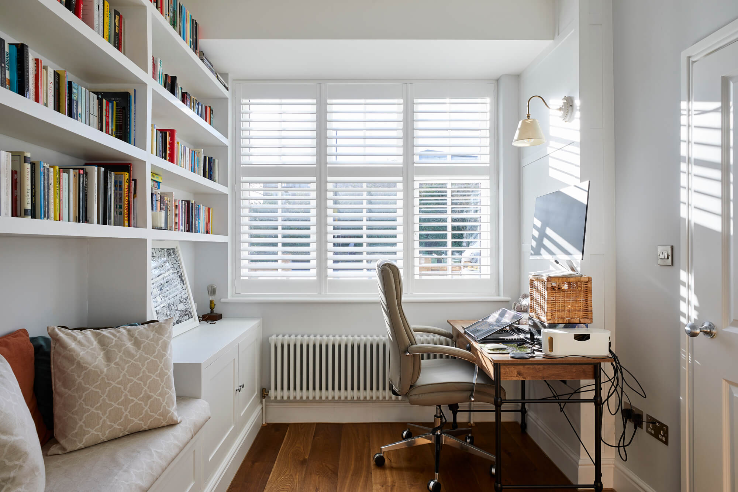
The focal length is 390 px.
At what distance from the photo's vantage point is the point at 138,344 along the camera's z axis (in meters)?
1.52

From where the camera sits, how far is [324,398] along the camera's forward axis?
9.27 ft

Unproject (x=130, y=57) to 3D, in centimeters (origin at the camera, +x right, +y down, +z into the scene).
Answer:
(-112, -88, 182)

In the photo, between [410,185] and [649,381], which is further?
[410,185]

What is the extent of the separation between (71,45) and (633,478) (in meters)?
3.25

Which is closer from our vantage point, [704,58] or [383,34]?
[704,58]

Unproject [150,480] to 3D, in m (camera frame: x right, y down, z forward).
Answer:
(-0.70, 0.75, 1.25)

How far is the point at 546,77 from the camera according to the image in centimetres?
260

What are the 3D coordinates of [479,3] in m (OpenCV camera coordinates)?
(0.72, -1.58, 2.53)

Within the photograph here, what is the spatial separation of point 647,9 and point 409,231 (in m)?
1.88

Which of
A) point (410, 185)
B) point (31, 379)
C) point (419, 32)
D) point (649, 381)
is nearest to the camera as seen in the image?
point (31, 379)

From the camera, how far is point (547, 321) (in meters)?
1.90

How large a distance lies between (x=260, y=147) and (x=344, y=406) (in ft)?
6.85

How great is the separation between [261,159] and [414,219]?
1.30m

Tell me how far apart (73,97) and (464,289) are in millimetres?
2632

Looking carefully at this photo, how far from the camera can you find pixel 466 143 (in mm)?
3076

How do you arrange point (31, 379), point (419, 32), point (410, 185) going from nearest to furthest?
point (31, 379) → point (419, 32) → point (410, 185)

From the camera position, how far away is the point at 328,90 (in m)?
3.08

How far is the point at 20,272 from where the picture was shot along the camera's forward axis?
5.05 feet

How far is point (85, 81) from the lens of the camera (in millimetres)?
1814

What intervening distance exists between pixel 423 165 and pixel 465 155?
35cm

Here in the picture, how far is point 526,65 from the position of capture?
287 centimetres

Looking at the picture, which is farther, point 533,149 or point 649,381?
point 533,149
